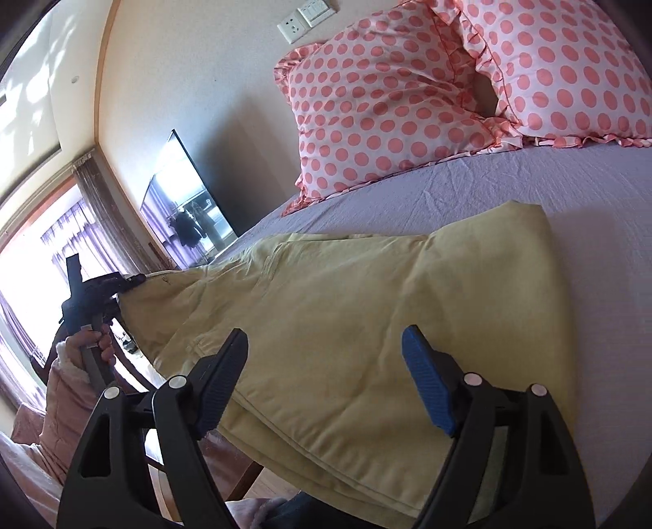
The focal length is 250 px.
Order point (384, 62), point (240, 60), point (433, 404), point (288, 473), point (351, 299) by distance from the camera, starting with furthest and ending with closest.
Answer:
point (240, 60)
point (384, 62)
point (351, 299)
point (288, 473)
point (433, 404)

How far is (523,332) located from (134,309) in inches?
18.19

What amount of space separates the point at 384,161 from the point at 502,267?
1.110 ft

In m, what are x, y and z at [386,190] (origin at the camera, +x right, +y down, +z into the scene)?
(0.098, -0.120, 0.385)

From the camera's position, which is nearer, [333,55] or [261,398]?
[261,398]

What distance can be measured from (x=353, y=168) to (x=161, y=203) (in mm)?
1290

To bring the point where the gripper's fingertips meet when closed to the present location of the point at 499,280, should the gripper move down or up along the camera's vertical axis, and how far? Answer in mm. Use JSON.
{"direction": "up", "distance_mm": 27}

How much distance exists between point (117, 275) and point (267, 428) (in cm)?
34.0

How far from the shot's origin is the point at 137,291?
1.093 feet

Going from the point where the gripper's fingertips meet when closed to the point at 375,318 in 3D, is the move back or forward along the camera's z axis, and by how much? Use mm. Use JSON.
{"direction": "forward", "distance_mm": 37}

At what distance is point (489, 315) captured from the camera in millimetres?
117

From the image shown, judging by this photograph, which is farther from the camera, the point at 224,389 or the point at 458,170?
the point at 458,170

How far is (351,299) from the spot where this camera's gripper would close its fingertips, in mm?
69

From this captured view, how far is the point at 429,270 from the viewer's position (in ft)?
0.56

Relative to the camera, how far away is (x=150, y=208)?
137.1cm

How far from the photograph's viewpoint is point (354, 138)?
0.43 metres

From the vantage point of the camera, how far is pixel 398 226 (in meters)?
0.26

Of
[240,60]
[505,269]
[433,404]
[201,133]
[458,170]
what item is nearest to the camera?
[433,404]

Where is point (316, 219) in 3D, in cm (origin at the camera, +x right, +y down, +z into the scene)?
(-1.7, -8.0, 43.6)

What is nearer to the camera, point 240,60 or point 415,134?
point 415,134

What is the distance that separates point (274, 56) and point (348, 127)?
0.41 m

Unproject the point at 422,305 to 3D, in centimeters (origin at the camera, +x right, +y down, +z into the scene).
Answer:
(6.2, 2.6, 15.2)

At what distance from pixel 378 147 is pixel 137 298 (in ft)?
1.61

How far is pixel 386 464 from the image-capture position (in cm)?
8.3

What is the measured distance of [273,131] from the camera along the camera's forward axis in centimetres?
73.6

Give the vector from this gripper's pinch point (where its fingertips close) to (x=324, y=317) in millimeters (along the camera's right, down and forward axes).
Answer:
(-2, 4, 66)

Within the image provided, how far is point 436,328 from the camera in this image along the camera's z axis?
0.432ft
